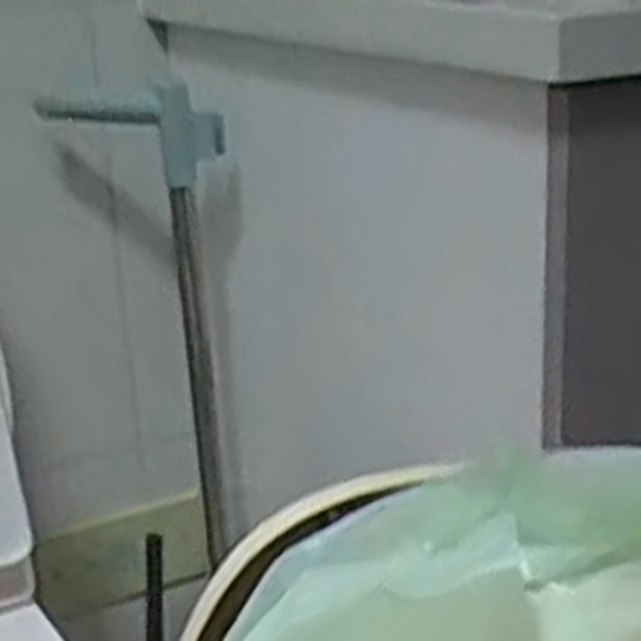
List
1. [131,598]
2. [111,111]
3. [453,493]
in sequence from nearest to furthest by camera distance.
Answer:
[453,493], [111,111], [131,598]

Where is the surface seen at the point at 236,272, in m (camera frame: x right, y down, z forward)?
(-0.071, -0.039, 1.151)

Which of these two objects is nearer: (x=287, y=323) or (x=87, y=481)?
(x=287, y=323)

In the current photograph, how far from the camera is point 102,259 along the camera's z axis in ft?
4.040

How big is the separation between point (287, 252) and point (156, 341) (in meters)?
0.200

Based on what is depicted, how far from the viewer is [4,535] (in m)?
0.946

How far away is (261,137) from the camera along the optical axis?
107.6 centimetres

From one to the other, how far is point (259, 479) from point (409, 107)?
0.439m

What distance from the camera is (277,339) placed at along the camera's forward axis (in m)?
1.164

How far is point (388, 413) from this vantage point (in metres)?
1.142

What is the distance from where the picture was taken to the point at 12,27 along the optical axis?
3.864 ft

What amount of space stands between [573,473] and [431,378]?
77.9cm

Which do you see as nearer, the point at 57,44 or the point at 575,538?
the point at 575,538

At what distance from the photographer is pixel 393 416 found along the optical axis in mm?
1141

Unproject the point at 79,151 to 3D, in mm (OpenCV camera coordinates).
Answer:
(-207, -144, 1192)

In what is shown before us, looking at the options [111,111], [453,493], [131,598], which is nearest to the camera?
[453,493]

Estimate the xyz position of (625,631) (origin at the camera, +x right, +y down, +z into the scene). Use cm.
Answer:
(6.8, 7.0, 28.6)

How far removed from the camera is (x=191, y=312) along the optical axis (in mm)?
1180

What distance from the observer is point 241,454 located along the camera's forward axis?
123.3 cm

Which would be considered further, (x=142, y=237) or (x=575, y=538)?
(x=142, y=237)

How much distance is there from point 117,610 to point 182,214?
0.395 metres

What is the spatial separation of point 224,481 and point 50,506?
19.7 cm

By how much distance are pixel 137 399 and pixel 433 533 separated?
1.018 meters
